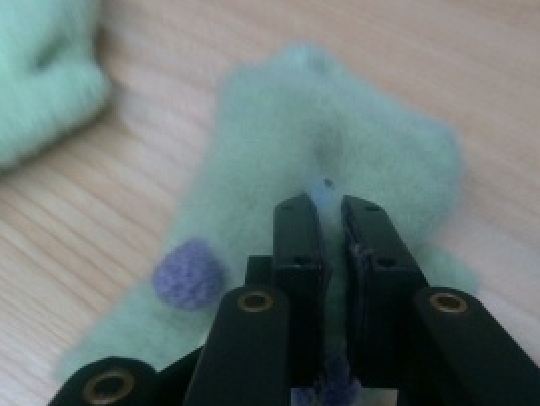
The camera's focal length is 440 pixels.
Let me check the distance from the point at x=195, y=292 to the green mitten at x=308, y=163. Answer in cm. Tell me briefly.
Somewhere around 3.6 cm.

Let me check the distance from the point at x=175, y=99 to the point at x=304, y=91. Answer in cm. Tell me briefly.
Somewhere around 6.1 cm.

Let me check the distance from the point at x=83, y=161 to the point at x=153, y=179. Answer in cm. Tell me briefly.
Somewhere around 2.3 cm.

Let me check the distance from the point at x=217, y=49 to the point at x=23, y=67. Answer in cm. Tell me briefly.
Somewhere around 6.1 cm.

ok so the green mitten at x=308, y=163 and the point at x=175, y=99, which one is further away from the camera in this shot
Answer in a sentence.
The more distant is the point at x=175, y=99.

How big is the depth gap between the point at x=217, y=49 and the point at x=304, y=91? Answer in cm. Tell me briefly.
Around 5.4 cm deeper.

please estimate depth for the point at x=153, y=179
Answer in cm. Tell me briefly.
Roughly 13.5 cm from the viewpoint.

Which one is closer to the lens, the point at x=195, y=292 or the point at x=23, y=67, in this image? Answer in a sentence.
The point at x=195, y=292 is closest.

